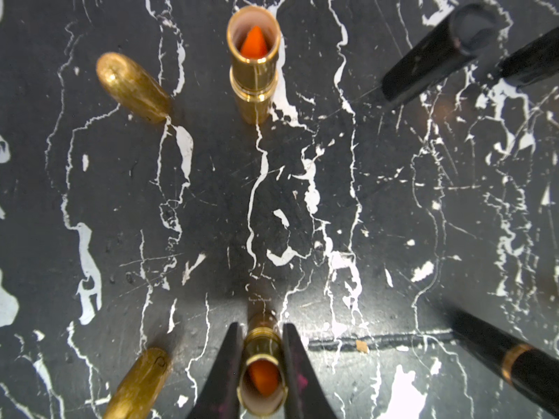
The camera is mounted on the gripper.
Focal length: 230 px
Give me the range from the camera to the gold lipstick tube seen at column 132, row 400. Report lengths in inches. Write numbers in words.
four inches
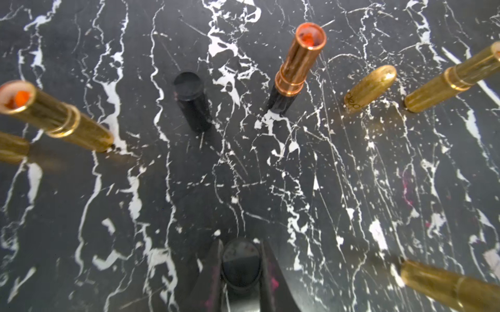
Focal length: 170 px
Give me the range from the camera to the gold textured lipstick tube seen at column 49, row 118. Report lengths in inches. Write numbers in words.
four inches
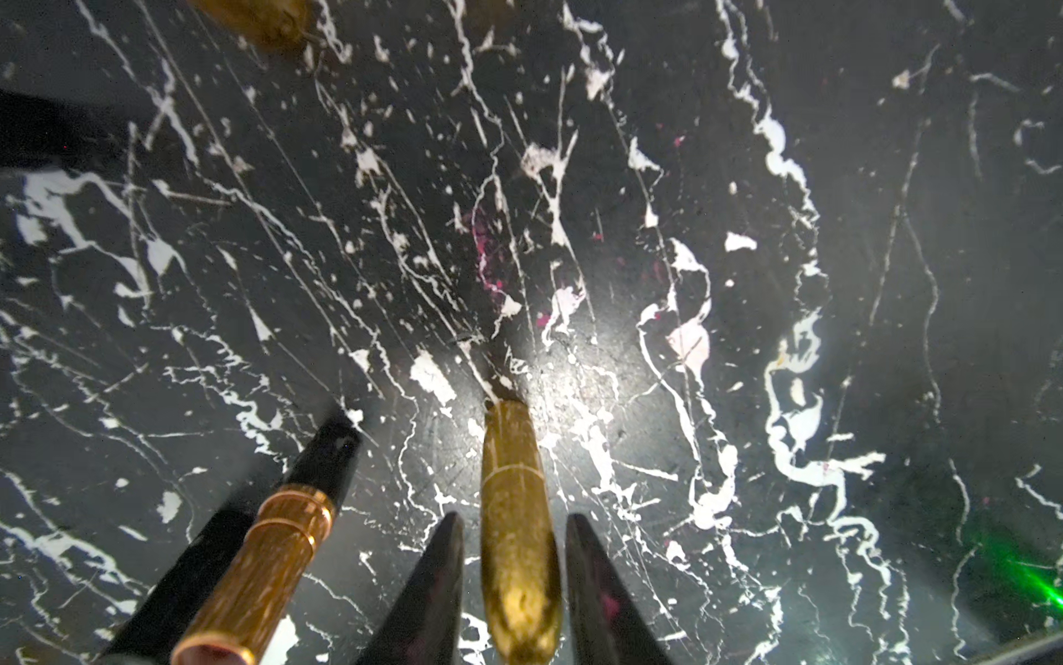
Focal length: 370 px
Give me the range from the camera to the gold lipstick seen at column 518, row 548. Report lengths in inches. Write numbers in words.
three inches
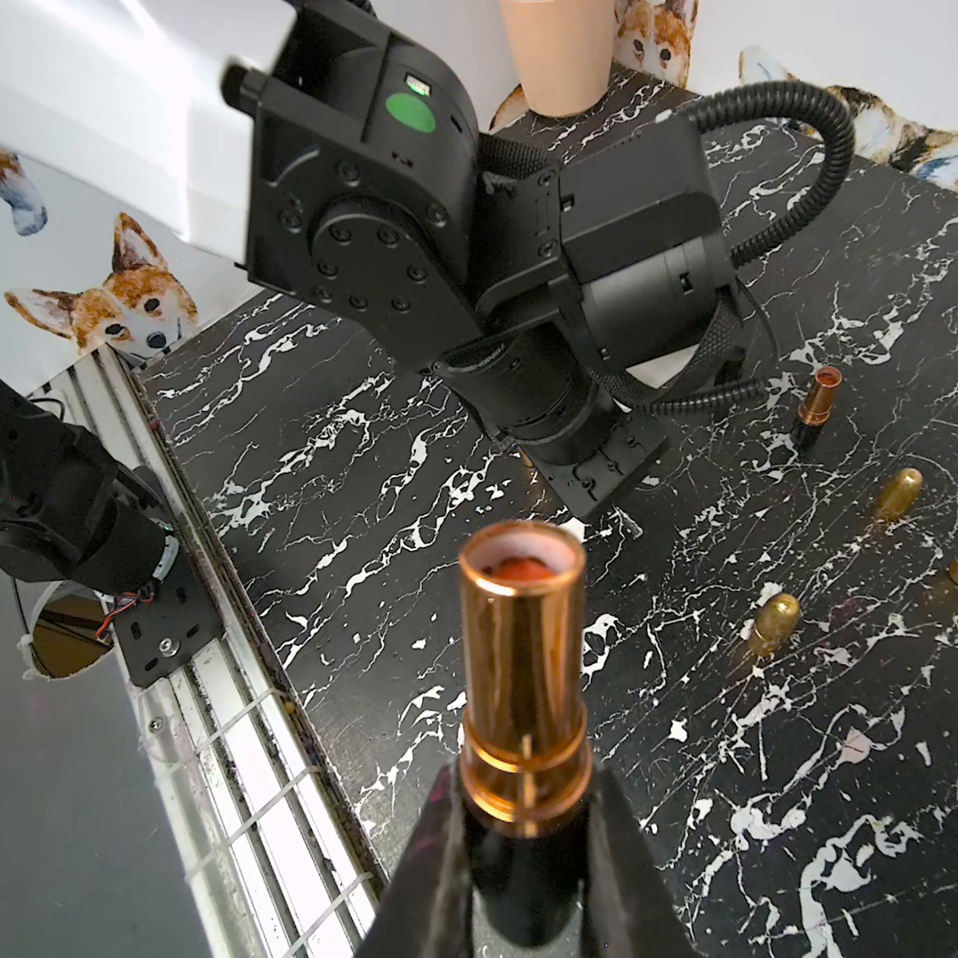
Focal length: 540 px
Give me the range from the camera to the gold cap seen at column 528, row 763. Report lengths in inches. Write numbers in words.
three inches
